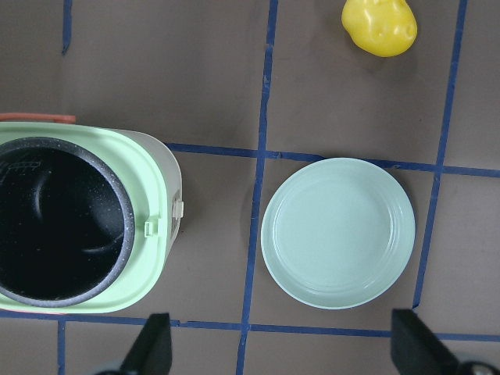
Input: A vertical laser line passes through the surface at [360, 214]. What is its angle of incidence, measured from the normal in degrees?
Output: 2
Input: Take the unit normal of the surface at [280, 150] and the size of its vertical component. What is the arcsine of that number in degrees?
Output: 90
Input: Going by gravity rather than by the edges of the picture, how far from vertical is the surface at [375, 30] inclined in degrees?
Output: 65
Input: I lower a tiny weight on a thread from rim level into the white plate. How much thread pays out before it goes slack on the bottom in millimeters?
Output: 13
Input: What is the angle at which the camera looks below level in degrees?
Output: 81
